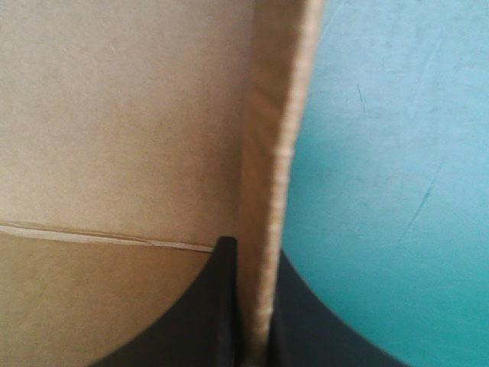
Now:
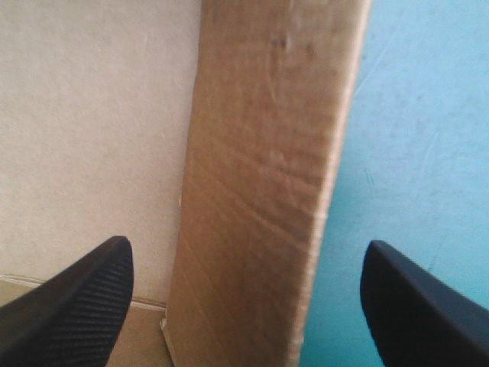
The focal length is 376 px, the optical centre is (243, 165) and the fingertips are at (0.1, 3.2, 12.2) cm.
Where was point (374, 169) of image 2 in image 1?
[367, 85]
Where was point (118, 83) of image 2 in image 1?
out of view
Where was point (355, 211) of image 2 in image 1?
[346, 133]
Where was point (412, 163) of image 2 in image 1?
[411, 76]
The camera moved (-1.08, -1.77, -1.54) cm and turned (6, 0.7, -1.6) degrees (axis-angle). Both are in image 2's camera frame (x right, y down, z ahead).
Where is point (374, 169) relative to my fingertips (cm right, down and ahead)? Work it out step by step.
In image 1: (367, 85)
Lens distortion: small
Without the rotation = (367, 85) rotated by (-6, -0.7, 1.6) degrees = (362, 129)
Shift in y = 129 - 169 = -40 px
Pixels from centre = 129 - 165 = -36 px
Depth = (focal length × move down - pixels from centre × move ahead) / shift = (376 × (-1.77) - (-36) × (-1.54)) / (-40) = (-665.52 - 55.44) / (-40) = -720.96 / (-40) = 18.0 cm
Right of the camera = (x - centre x) × depth / focal length = (374 - 243) × 18.0 / 376 = 6.3 cm
Down from the camera = (y - centre y) × depth / focal length = (169 - 165) × 18.0 / 376 = 0.2 cm
From the fingertips = (right, down, depth) - fingertips = (6.3, 0.2, 18.0) - (0.1, 3.2, 12.2) = (6.2, -3.0, 5.8) cm
Between the fingers? no
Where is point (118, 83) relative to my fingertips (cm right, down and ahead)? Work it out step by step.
In image 1: out of view, so can't triangulate
Depth by eye ≈ 18.7 cm
Right of the camera = (x - centre x) × depth / focal length = (118 - 243) × 18.7 / 376 = -6.2 cm
Down from the camera = (y - centre y) × depth / focal length = (83 - 165) × 18.7 / 376 = -4.1 cm
From the fingertips = (right, down, depth) - fingertips = (-6.2, -4.1, 18.7) - (0.1, 3.2, 12.2) = (-6.3, -7.3, 6.5) cm
Between the fingers? no
